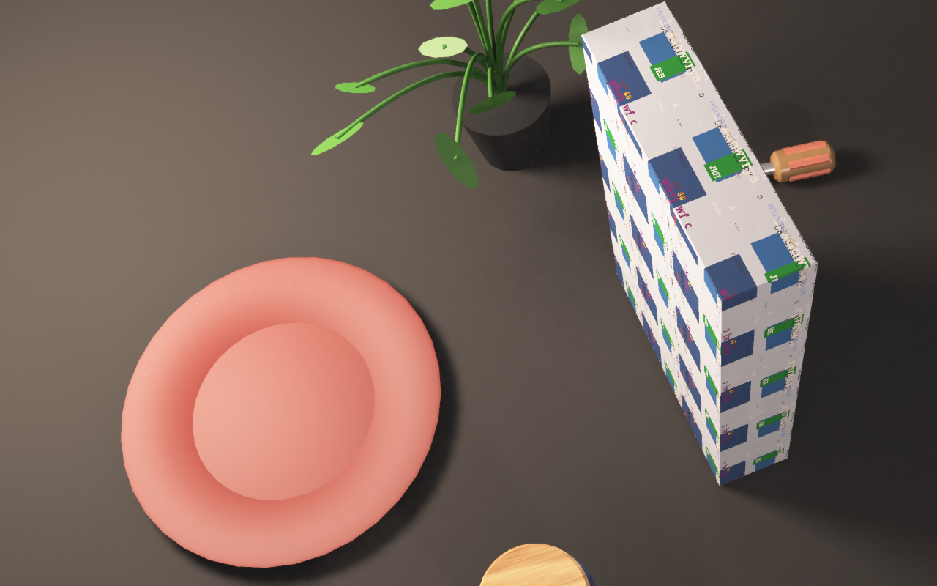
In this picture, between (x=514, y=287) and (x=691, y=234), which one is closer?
(x=691, y=234)

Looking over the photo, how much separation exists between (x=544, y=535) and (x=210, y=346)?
31.6cm

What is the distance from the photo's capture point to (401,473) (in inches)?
36.52

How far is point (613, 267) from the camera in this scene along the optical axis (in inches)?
38.95

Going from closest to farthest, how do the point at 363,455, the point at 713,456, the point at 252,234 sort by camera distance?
1. the point at 713,456
2. the point at 363,455
3. the point at 252,234

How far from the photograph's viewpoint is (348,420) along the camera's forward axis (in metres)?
0.97

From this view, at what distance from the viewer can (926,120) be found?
99.9 centimetres

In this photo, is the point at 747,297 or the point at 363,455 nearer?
the point at 747,297

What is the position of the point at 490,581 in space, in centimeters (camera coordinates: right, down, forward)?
(1.4, 18.0, 77.7)

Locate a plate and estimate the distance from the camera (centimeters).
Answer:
(280, 412), 97.9 centimeters

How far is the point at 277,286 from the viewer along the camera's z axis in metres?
1.02

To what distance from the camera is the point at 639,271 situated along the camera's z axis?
0.86 metres

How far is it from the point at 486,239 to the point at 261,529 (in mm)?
293

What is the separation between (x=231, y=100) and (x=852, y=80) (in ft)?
1.78

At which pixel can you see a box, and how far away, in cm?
[700,241], 64.8 cm

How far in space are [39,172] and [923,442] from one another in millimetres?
787

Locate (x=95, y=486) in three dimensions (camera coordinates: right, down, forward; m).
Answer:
(-0.294, 0.153, 0.983)

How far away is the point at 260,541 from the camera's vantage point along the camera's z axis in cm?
92.5

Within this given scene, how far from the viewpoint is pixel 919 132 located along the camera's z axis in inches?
39.19
